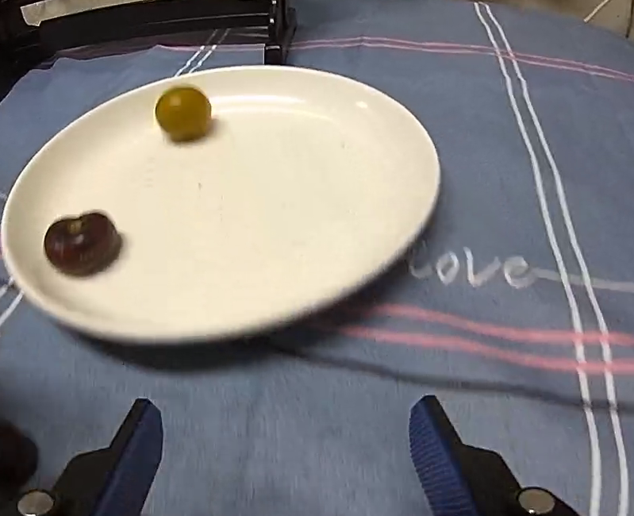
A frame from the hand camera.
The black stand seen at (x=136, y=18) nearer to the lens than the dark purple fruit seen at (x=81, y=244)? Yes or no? No
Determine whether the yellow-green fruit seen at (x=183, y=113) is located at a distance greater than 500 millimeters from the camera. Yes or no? No
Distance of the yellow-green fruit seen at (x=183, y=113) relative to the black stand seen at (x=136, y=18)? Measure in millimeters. Roughly 247 millimeters
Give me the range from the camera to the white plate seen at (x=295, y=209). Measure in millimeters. Roughly 277 millimeters
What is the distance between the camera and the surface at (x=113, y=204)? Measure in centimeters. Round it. Roughly 29 centimeters
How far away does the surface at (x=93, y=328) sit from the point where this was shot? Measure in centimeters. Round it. Roughly 18 centimeters
